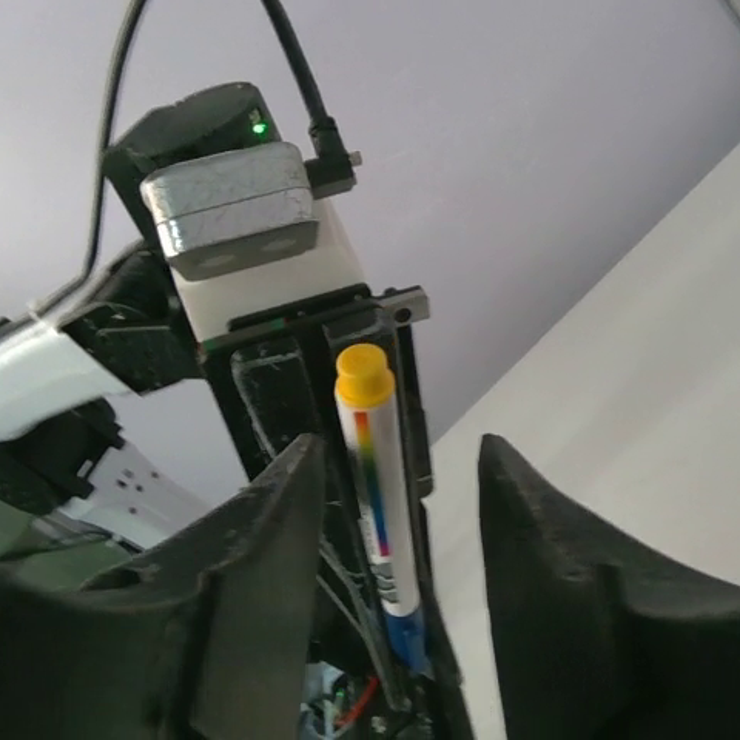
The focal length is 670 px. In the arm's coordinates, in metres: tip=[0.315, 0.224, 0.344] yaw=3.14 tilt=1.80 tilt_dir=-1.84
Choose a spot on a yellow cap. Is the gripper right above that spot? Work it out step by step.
Yellow cap: pixel (364, 378)
Spot straight below the gripper: right of the picture
Gap right in the picture ~ 0.017 m, ignoring height (the point only appears left of the landing spot because of the viewpoint)
Gap up in the picture ~ -0.017 m
Picture right, in the arm's axes = (cos(yaw), sin(yaw)) = (cos(3.14), sin(3.14)) = (-1.000, 0.002)
Picture up, in the arm's axes = (-sin(yaw), cos(yaw)) = (-0.002, -1.000)
Move = gap right * picture right + gap up * picture up = 0.017 * (-1.000, 0.002) + (-0.017) * (-0.002, -1.000) = (-0.017, 0.017) m
Goal = tip + move = (0.315, 0.224) + (-0.017, 0.017) = (0.298, 0.241) m
Length of the move = sqrt((-0.017)**2 + 0.017**2) = 0.024 m
Lined up (within 0.02 m)? 0.024 >= 0.02, so no
